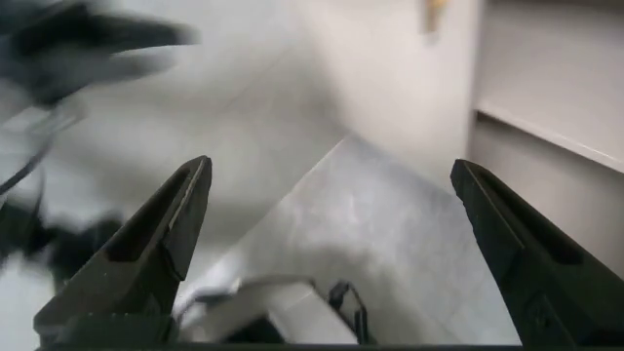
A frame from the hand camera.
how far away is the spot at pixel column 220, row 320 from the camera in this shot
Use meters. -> approx. 0.705 meters
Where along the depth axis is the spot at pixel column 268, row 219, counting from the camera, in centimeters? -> approx. 103.9 centimeters
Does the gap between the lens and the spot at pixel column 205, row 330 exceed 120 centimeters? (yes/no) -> no
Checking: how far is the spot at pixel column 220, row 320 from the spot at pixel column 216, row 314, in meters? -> approx. 0.016 meters
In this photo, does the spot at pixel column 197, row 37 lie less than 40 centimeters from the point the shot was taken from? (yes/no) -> no
